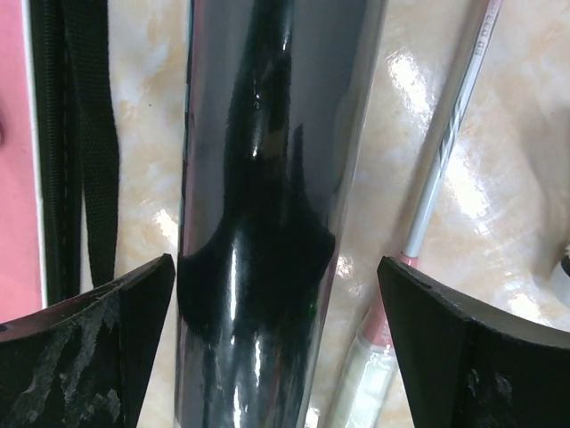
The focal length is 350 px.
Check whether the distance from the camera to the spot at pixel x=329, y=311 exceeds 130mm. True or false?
True.
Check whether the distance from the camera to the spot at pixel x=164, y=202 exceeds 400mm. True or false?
False.
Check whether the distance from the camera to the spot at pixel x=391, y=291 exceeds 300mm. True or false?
False.
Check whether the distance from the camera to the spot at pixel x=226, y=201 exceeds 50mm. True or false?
True.
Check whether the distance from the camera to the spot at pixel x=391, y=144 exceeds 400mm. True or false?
False.
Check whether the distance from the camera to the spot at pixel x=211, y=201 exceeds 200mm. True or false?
False.
